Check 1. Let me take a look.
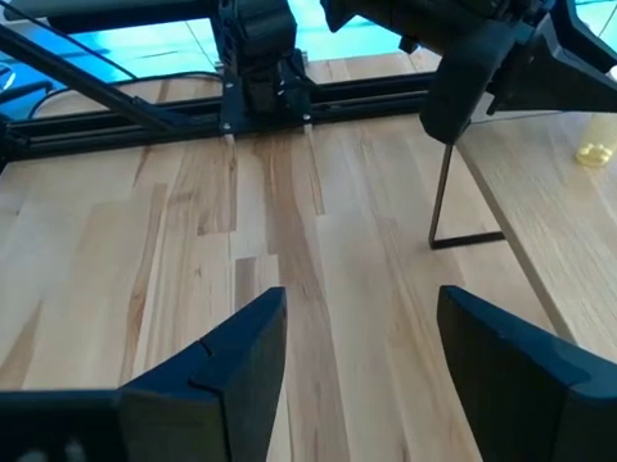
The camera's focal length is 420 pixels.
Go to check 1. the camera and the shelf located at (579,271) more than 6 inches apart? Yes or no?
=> yes
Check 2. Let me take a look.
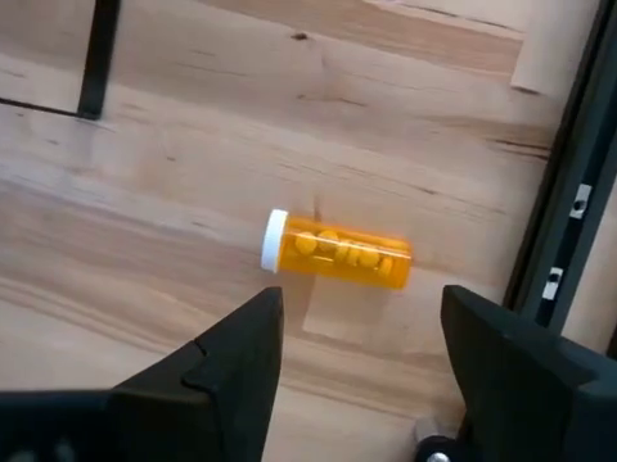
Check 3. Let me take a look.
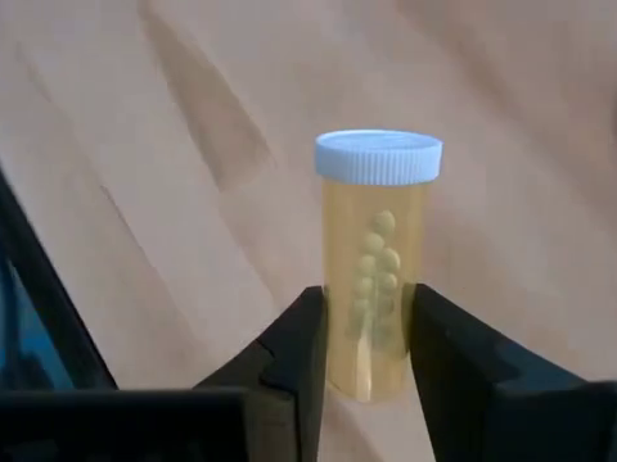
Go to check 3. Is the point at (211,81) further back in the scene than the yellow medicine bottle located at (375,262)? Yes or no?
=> yes
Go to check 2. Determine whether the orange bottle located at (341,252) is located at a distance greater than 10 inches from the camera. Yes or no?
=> no
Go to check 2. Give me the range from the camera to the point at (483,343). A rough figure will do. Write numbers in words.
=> three inches
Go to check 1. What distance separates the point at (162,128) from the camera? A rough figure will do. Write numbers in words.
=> twenty-two inches
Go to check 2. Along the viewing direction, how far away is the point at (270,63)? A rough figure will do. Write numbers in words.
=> eight inches
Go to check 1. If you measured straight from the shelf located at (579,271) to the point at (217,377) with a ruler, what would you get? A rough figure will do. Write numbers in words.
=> nine inches
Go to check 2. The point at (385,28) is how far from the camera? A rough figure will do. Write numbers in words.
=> seven inches
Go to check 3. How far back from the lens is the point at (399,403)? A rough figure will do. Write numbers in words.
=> six inches
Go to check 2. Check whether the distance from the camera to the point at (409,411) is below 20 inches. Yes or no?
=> yes
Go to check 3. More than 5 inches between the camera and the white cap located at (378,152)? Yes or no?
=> no
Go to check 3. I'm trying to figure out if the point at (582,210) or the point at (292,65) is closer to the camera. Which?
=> the point at (582,210)
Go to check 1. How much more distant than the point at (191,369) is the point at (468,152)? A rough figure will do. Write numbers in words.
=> nine inches
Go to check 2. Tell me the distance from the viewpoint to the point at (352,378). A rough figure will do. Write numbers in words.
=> eight inches
